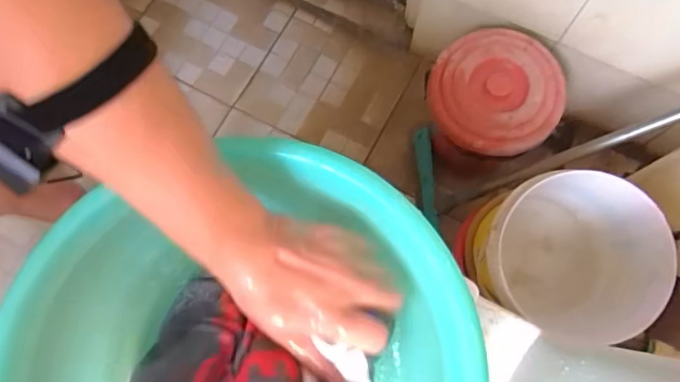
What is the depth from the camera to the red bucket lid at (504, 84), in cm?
76.0
